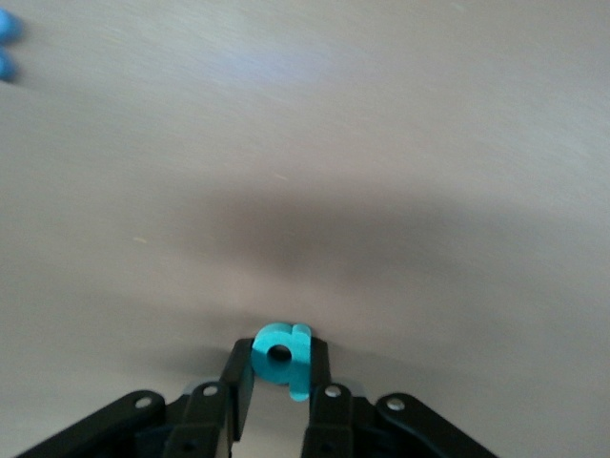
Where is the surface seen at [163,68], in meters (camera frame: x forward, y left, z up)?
(0.131, 0.051, 0.058)

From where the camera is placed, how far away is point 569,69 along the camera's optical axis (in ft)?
0.44

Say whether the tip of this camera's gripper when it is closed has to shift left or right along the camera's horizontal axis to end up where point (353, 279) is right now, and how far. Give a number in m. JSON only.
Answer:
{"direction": "right", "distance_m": 0.030}

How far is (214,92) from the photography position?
5.24 inches

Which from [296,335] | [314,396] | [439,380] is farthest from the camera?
[439,380]

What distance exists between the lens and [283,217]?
5.70 inches

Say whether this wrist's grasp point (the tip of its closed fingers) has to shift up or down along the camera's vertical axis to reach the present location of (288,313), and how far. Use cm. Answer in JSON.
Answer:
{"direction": "up", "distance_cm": 2.5}

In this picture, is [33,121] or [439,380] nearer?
[33,121]

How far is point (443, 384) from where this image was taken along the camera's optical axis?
0.17 meters

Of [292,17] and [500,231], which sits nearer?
[292,17]

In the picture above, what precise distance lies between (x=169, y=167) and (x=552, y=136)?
0.480ft

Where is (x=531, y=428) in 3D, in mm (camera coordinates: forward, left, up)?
(173, -106, -94)

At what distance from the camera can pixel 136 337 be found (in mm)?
157

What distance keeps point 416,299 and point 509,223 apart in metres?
0.05

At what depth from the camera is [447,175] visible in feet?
0.47

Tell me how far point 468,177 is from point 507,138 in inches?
0.79

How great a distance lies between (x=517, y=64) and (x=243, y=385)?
0.508 feet

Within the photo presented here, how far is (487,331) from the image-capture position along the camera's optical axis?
0.522 feet

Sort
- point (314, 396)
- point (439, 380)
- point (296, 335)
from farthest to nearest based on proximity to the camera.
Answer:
point (439, 380), point (296, 335), point (314, 396)

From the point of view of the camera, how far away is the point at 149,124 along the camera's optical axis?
0.14m

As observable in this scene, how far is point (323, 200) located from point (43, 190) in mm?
108

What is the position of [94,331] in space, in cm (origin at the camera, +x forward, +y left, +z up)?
(15.5, 9.0, -4.3)

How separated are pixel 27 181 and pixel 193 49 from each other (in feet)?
0.27

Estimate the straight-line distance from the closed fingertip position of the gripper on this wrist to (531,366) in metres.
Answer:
0.11

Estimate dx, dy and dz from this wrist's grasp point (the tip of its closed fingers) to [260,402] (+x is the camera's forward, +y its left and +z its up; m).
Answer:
(0.002, 0.010, -0.018)

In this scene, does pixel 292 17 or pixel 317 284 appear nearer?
pixel 292 17

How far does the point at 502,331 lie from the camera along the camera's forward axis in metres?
0.16
